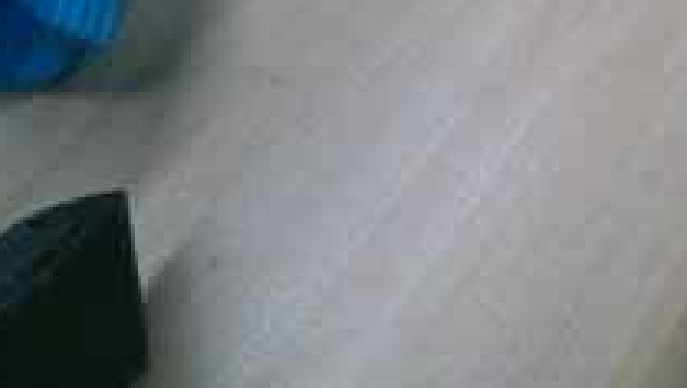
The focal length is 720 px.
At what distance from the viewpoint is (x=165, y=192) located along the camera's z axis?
112mm

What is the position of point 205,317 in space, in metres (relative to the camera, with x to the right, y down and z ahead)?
(-0.019, 0.017, 0.103)

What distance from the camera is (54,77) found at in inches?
4.61

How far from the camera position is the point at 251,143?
0.374 feet

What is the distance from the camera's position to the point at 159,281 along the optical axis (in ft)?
0.347

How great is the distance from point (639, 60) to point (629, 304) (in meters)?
0.042

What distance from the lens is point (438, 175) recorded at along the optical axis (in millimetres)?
109

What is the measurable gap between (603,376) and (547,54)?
5.3 centimetres

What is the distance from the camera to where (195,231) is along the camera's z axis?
0.109 meters

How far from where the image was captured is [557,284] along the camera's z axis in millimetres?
101

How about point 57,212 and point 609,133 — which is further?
point 609,133

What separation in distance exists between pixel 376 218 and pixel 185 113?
36 millimetres

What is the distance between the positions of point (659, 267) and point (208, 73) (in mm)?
77

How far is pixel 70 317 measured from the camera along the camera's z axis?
0.074 m

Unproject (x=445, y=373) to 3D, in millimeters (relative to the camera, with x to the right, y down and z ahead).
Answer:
(14, 24, 97)

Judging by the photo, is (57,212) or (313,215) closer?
(57,212)

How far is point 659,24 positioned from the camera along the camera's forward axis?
0.386 ft

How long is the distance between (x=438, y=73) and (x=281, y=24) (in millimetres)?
29

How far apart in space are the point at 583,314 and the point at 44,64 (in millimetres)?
89

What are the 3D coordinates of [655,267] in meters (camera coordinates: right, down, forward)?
(0.046, 0.011, 0.101)
